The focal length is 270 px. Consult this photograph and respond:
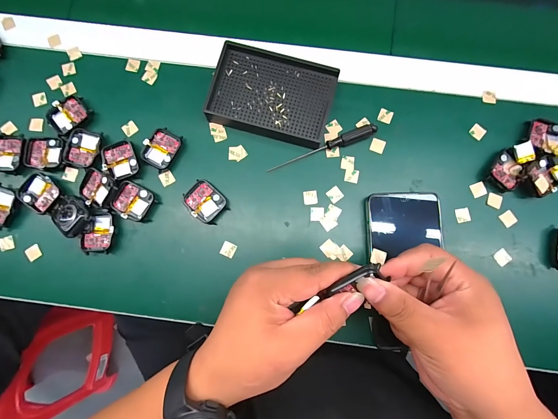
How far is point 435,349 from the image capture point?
0.596 ft

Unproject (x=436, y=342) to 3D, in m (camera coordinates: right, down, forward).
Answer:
(0.106, 0.090, 0.181)

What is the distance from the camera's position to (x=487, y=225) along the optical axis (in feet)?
1.001

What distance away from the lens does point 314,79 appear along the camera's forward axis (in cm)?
31.7

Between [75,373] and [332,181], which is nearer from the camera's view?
[332,181]

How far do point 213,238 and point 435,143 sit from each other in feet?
0.921

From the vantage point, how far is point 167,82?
337mm

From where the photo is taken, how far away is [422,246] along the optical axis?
211 millimetres

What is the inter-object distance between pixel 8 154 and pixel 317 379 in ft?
1.384

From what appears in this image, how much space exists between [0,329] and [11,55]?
0.482 metres

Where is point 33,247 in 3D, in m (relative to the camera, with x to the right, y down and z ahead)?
(-0.279, 0.043, 0.311)

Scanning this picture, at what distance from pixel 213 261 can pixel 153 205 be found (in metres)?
0.093

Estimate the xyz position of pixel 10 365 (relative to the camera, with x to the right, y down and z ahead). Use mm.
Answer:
(-524, 304, 532)

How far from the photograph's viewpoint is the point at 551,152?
30.0 cm

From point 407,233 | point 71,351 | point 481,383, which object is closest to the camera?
point 481,383

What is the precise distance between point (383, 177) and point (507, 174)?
0.134 m

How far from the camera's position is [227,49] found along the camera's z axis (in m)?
0.320

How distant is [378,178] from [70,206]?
1.140 feet

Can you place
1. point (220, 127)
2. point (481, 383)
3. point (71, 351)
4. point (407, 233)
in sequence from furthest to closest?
point (71, 351) → point (220, 127) → point (407, 233) → point (481, 383)

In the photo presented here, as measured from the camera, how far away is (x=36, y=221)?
1.023 feet

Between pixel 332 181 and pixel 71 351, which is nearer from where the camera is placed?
pixel 332 181

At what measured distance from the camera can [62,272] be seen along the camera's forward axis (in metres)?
0.306
